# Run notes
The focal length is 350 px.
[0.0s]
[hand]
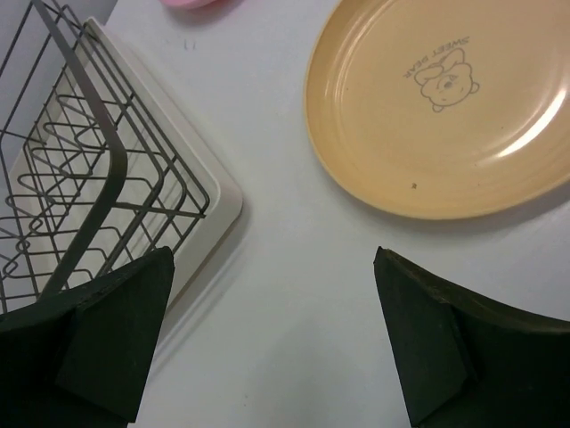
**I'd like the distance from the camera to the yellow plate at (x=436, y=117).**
224 millimeters

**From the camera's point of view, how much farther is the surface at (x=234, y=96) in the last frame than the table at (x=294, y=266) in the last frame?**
60 millimeters

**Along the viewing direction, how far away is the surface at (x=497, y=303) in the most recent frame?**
88 millimeters

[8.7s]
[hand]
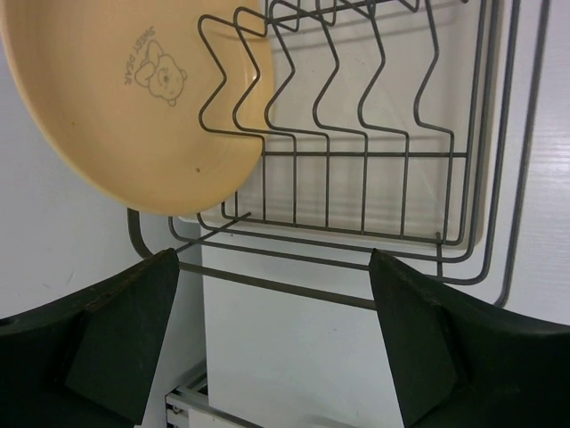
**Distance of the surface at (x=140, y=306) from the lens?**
111 millimeters

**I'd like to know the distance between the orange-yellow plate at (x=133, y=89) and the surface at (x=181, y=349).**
406 millimeters

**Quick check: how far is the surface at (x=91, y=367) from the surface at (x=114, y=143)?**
160 millimeters

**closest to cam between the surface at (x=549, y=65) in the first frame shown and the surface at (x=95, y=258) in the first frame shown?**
The surface at (x=549, y=65) in the first frame shown

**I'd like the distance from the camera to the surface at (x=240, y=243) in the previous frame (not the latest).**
299 millimeters

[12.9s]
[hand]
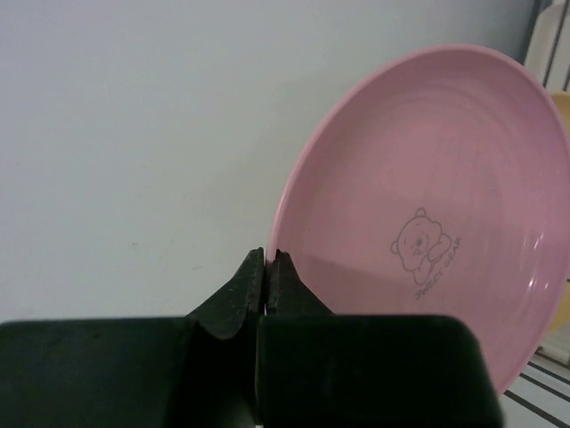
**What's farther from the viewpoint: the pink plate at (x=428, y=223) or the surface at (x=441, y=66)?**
The pink plate at (x=428, y=223)

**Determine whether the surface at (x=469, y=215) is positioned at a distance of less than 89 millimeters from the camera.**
No

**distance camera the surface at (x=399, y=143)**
163 millimeters

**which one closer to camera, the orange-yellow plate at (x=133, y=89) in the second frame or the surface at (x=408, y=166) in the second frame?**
The orange-yellow plate at (x=133, y=89) in the second frame

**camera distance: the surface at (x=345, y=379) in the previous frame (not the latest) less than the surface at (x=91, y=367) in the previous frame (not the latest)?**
No

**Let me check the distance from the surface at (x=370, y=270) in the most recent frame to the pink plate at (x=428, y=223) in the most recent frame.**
39 millimeters

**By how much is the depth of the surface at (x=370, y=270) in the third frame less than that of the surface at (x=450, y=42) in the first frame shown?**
55 millimeters

